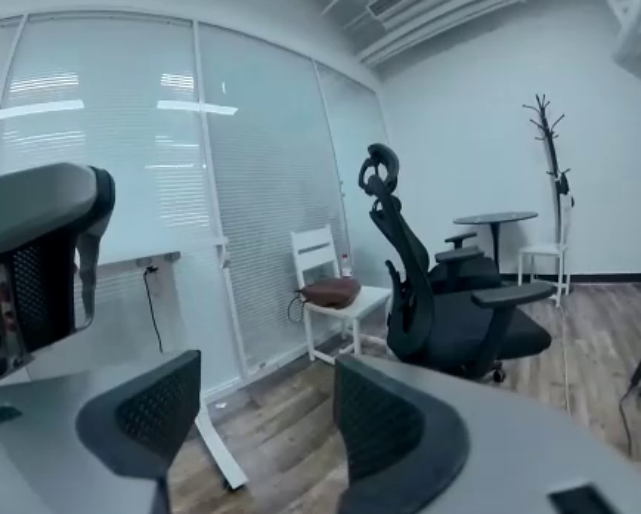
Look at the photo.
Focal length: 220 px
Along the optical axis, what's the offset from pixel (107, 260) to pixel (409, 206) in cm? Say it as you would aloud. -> two hundred twenty-six centimetres
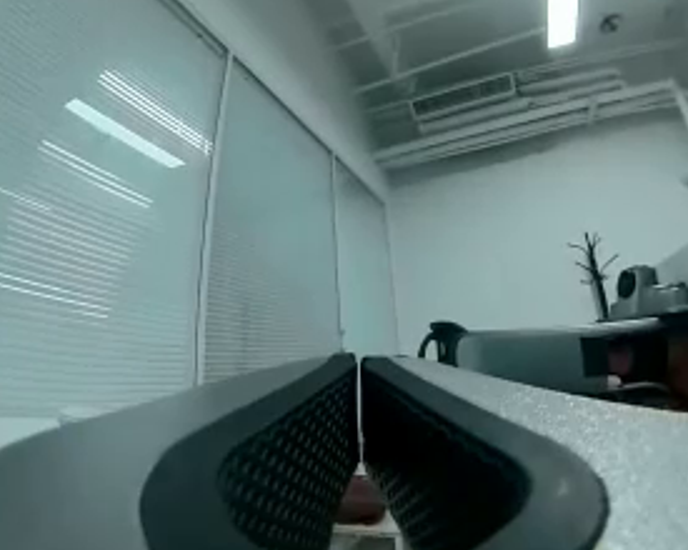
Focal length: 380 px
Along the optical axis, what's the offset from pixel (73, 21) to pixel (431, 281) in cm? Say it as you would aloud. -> two hundred forty-four centimetres
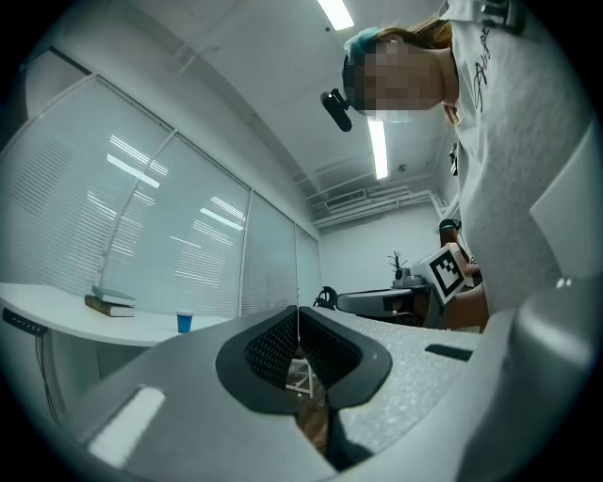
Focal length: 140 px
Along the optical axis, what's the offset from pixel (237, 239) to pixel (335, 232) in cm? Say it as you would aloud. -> two hundred fourteen centimetres
